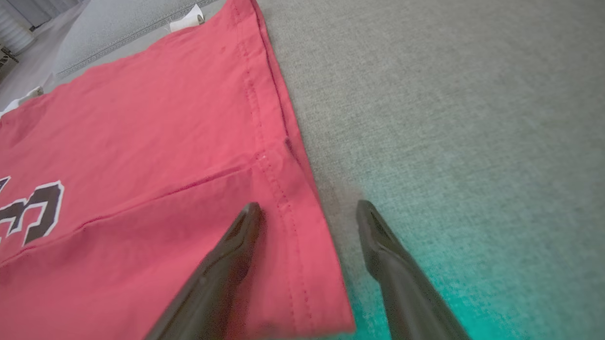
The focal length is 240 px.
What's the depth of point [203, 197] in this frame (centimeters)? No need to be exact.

11 cm.

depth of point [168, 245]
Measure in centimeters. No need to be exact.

11 cm.

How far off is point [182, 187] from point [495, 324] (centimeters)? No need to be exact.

13 cm.

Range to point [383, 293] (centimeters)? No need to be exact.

7 cm.

